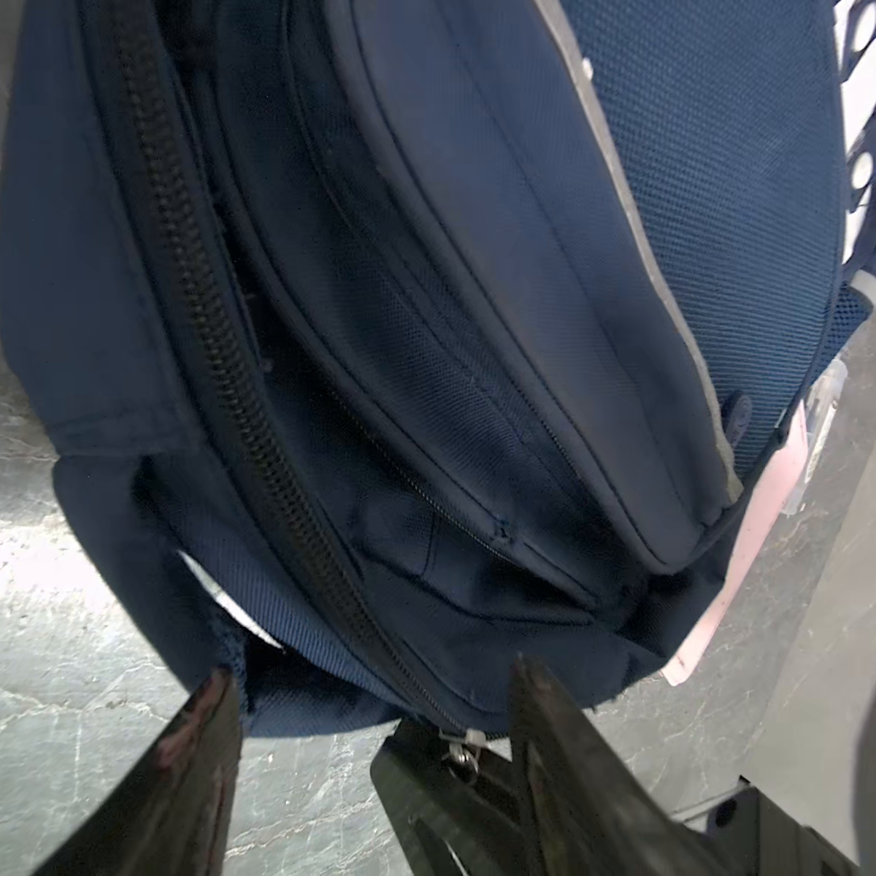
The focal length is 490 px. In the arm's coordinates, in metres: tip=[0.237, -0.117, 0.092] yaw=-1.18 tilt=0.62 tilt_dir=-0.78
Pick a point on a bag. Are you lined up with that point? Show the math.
Bag: pixel (425, 299)
Going straight down, the gripper lands at: (234, 530)
Gap right in the picture ~ 0.027 m
Gap up in the picture ~ 0.070 m
Picture right, in the arm's axes = (cos(yaw), sin(yaw)) = (cos(-1.18), sin(-1.18)) = (0.381, -0.925)
Picture up, in the arm's axes = (-sin(yaw), cos(yaw)) = (0.925, 0.381)
Move = gap right * picture right + gap up * picture up = 0.027 * (0.381, -0.925) + 0.070 * (0.925, 0.381) = (0.075, 0.002) m
Goal = tip + move = (0.237, -0.117) + (0.075, 0.002) = (0.312, -0.115) m
Length of the move = sqrt(0.075**2 + 0.002**2) = 0.075 m
Lined up (within 0.02 m)? 0.075 >= 0.02, so no
